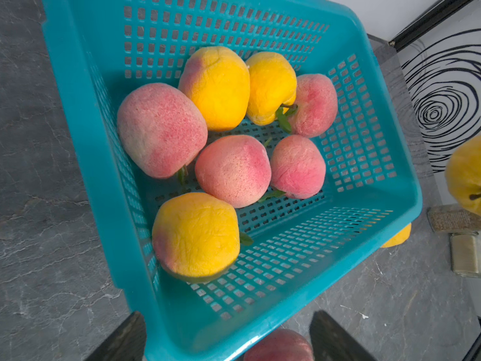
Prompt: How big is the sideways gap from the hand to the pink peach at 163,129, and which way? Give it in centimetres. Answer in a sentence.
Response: To be in line with the pink peach at 163,129, the fingertips should slide 4.8 centimetres left.

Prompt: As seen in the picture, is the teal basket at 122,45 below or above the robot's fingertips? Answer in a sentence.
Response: In the picture, the teal basket at 122,45 is above the robot's fingertips.

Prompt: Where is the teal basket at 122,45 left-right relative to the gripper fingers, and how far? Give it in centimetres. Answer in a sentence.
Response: The side-to-side move that centers the gripper on the teal basket at 122,45 is 9.1 centimetres left.

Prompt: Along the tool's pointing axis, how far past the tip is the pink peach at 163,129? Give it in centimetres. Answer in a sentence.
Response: The along-axis distance from the fingertips to the pink peach at 163,129 works out to 10.5 centimetres.

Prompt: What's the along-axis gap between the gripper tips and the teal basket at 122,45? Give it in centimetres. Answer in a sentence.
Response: The teal basket at 122,45 lies ahead of the gripper tips, along the gripper axis, by 16.2 centimetres.

